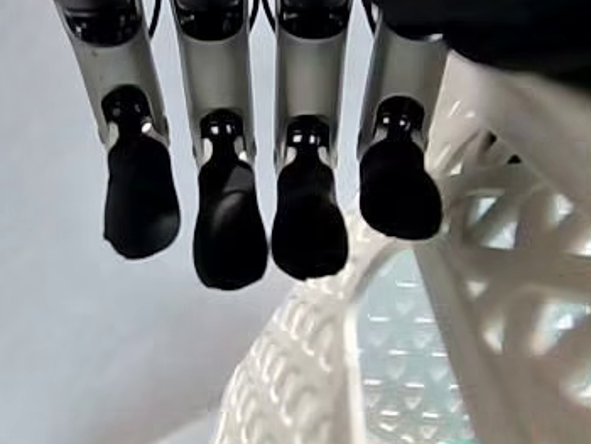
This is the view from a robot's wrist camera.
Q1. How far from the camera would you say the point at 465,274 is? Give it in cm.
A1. ~9.6 cm

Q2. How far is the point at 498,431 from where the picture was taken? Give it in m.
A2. ~0.079 m

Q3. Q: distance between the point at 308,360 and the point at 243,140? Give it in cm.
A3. ~5.6 cm

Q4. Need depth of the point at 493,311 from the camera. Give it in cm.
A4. ~8.7 cm

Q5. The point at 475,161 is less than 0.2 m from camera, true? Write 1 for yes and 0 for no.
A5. 1

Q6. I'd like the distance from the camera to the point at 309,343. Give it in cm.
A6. ~12.3 cm

